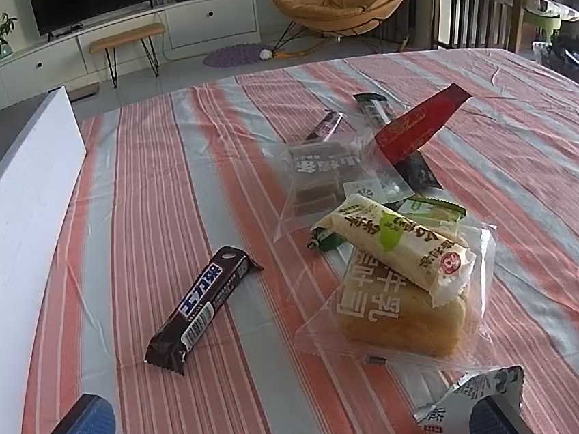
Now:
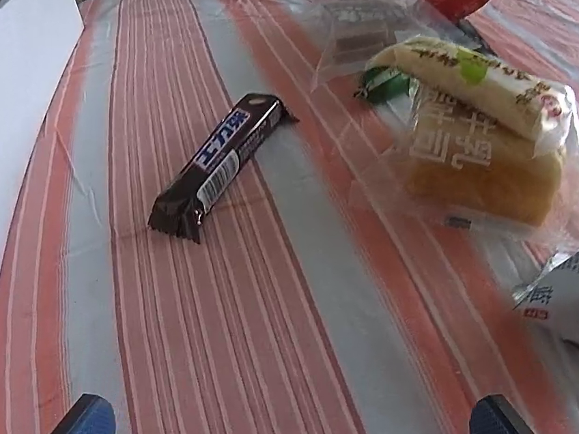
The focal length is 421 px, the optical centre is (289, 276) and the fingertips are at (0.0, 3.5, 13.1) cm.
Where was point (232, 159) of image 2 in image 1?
[208, 309]
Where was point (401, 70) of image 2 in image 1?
[338, 234]
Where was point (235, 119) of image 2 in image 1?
[210, 273]
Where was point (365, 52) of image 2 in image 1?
[320, 203]
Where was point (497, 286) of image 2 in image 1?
[410, 406]
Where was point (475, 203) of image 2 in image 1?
[395, 342]
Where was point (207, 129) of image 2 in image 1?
[191, 277]
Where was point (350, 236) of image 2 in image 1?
[297, 372]
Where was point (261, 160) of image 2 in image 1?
[232, 306]
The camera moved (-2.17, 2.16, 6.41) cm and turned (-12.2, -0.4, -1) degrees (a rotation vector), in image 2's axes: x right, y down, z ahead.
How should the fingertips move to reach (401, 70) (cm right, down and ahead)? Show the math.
Match in image 1: (338, 234)
Lens distortion: too large to triangulate
Depth by eye ≈ 18.2 cm
Right of the camera ≈ 5.4 cm
Down from the camera ≈ -10.0 cm
Offset = (right, down, depth) - fingertips = (5.4, -10.0, 18.2) - (0.0, 3.5, 13.1) = (5.4, -13.5, 5.1) cm
Between the fingers? no
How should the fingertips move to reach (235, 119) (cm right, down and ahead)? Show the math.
Match in image 1: (210, 273)
Lens distortion: too large to triangulate
Depth by eye ≈ 21.3 cm
Right of the camera ≈ -2.9 cm
Down from the camera ≈ -8.4 cm
Offset = (right, down, depth) - fingertips = (-2.9, -8.4, 21.3) - (0.0, 3.5, 13.1) = (-2.9, -11.9, 8.2) cm
Between the fingers? no
